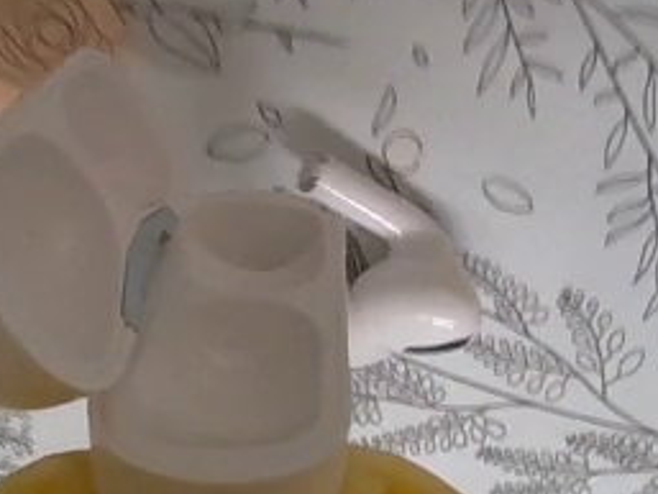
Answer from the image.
### Give me the depth of the surface at (190,52). Reply in plain English.
The camera is separated from the surface at (190,52) by 140mm.

### is the surface at (380,126) nearer to camera compared to the surface at (167,346)
Reply YES or NO.
NO

### Where along the depth axis is the surface at (608,16), counting from the camera? Reply in plain English.
As far as I can tell, the surface at (608,16) is 143mm from the camera.

### The surface at (513,257) and the surface at (55,372): which of them is farther from the lens? Reply in plain English.
Between the surface at (513,257) and the surface at (55,372), the one lying at greater depth is the surface at (513,257).

